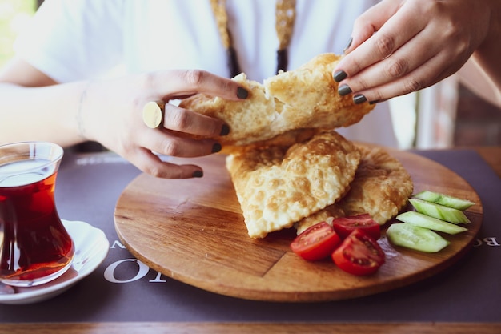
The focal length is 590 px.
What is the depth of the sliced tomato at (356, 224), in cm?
39.9
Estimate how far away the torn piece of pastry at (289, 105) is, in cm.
46.1
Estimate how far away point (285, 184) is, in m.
0.43
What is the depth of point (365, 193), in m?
0.44
